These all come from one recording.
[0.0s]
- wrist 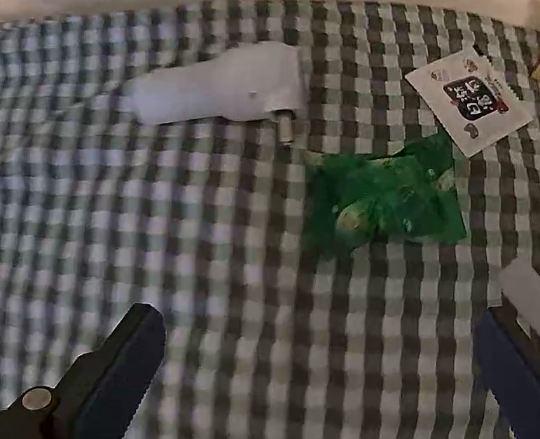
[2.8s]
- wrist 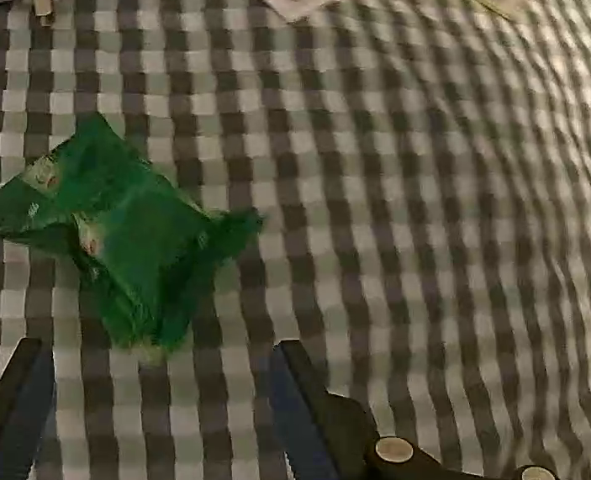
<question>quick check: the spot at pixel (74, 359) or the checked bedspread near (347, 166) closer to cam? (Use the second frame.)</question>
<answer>spot at pixel (74, 359)</answer>
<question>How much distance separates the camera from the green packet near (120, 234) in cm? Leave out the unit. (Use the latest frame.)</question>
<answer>14.0</answer>
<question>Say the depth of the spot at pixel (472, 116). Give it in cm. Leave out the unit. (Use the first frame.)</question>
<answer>22.8</answer>
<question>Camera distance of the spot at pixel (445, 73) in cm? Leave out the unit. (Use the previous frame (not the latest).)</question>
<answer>23.7</answer>
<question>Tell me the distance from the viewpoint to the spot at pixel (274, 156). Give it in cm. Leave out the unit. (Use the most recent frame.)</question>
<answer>18.6</answer>
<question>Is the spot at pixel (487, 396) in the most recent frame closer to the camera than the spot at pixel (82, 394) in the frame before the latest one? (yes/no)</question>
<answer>No.</answer>
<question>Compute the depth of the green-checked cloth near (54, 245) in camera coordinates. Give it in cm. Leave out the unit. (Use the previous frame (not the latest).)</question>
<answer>23.8</answer>
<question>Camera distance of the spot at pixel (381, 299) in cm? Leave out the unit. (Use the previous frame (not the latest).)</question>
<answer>21.0</answer>
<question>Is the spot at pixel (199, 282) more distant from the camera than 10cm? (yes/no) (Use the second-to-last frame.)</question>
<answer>Yes.</answer>
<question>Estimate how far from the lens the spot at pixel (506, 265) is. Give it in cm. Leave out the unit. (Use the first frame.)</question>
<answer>20.6</answer>
